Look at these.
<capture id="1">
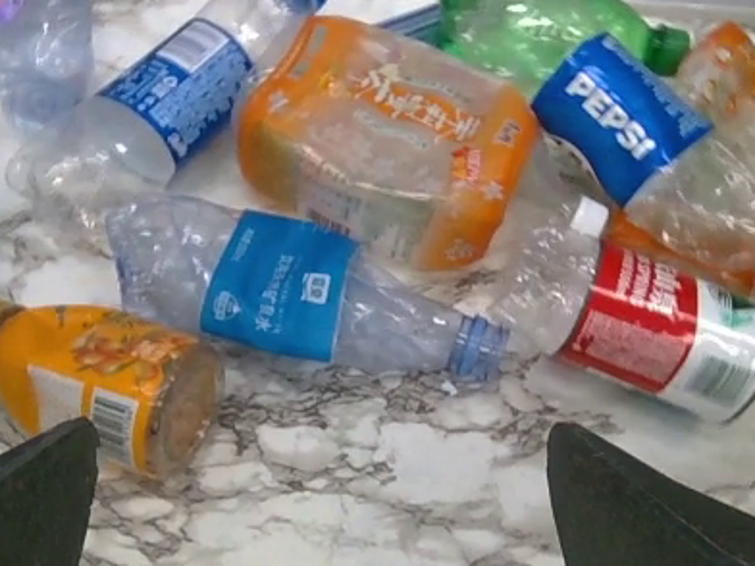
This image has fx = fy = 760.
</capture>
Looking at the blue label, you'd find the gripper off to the right in this shot.
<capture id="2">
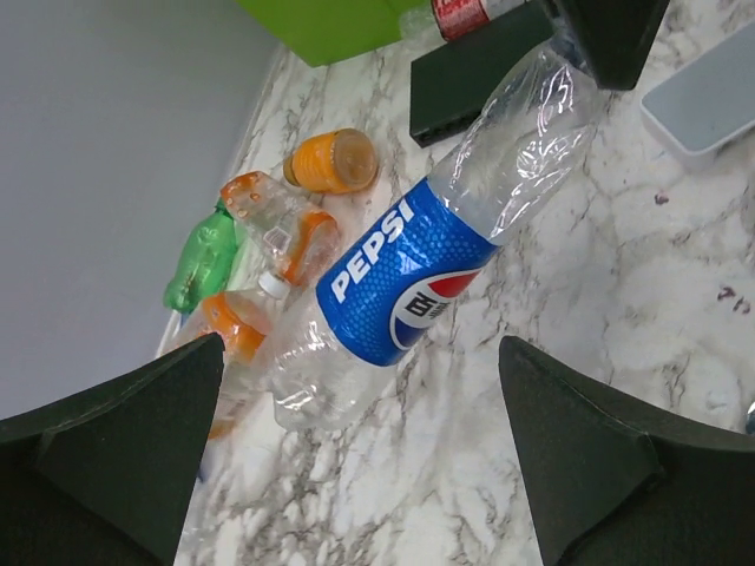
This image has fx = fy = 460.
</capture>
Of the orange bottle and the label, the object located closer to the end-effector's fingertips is the label.
